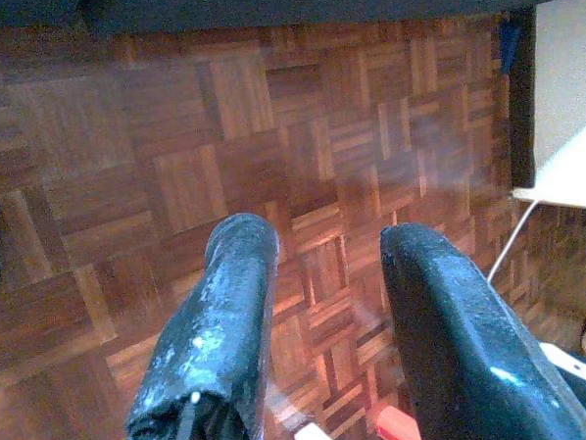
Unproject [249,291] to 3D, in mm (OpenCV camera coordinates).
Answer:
(-7, 12, 63)

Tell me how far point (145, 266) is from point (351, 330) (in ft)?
1.591

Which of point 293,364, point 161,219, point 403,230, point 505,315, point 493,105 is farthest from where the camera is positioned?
point 493,105

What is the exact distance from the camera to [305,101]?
693 millimetres

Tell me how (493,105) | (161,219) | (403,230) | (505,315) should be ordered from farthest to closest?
(493,105), (161,219), (403,230), (505,315)

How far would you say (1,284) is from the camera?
1.605ft

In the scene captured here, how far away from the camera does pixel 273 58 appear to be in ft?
2.104

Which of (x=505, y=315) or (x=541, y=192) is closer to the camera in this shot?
(x=505, y=315)

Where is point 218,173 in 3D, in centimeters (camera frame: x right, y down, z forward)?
(-12.2, -7.5, 62.9)

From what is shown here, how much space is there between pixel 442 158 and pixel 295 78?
0.469 m

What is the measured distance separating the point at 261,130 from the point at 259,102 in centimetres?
4.7

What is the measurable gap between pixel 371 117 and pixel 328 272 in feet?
1.085

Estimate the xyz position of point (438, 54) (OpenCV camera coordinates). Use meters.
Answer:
(0.324, -0.369, 0.861)

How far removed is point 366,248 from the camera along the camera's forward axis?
85.9 centimetres

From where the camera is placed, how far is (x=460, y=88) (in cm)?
93.0

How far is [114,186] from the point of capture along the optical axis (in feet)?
1.811

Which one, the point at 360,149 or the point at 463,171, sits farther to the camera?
the point at 463,171

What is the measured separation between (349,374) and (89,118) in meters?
0.744

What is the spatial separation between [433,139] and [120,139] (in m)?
0.692

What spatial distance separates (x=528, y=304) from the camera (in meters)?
1.402

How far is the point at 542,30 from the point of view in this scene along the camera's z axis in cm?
94.0

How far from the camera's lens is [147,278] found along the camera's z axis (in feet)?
1.959

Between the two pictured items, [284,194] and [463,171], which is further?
[463,171]
